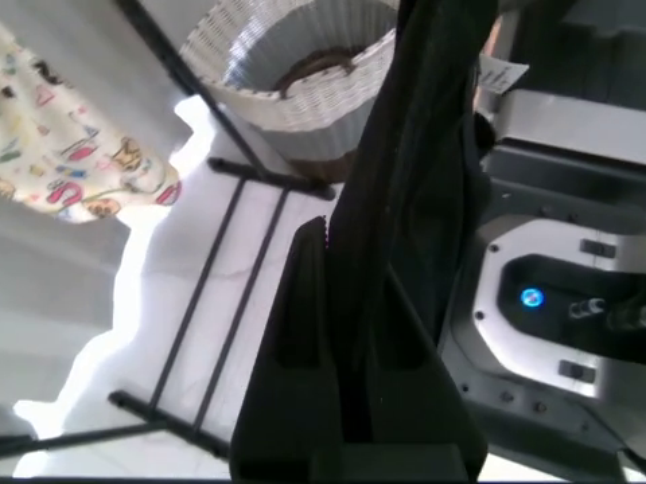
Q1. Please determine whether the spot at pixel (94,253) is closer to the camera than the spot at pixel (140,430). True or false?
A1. False

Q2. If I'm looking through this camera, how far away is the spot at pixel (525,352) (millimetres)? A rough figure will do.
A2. 370 mm

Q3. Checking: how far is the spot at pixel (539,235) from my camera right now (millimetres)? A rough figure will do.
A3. 395 mm

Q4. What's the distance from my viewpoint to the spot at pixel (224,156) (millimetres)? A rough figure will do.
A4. 1328 mm

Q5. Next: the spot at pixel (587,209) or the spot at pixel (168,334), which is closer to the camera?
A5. The spot at pixel (587,209)

